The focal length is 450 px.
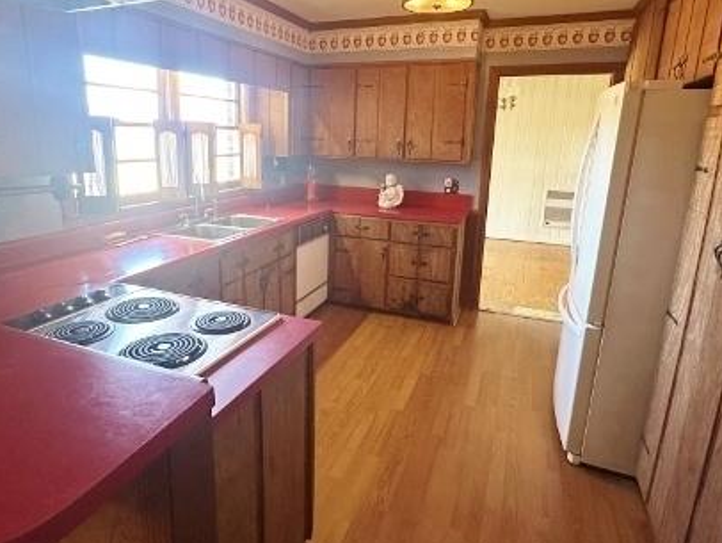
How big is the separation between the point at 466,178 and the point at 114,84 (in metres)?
2.82

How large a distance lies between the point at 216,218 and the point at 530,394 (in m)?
2.33

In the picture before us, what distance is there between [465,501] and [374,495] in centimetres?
39

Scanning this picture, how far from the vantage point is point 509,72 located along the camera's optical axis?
144 inches

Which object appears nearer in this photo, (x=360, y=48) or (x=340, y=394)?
(x=340, y=394)

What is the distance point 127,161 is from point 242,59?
114cm

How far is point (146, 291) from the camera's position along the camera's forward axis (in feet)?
5.52

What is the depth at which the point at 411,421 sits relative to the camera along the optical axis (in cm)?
252

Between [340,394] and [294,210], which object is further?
[294,210]

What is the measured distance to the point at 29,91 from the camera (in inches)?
62.5

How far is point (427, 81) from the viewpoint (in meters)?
3.65

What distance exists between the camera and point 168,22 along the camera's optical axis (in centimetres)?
242

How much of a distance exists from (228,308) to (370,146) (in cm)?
280

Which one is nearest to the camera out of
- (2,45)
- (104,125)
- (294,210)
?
(2,45)

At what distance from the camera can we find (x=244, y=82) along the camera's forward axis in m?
3.11

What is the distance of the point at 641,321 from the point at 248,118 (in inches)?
116

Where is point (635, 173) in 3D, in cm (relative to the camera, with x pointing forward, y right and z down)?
(186, 110, -40)

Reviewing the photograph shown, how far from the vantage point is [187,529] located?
3.10 ft

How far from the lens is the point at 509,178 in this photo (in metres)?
6.53

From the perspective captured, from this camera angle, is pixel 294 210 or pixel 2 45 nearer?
pixel 2 45

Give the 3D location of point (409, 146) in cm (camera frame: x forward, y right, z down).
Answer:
(381, 41, -108)

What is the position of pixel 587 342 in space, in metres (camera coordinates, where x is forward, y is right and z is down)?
(2.11, 1.00, 0.31)

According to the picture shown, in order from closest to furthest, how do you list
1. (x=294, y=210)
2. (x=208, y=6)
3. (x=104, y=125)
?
(x=104, y=125)
(x=208, y=6)
(x=294, y=210)
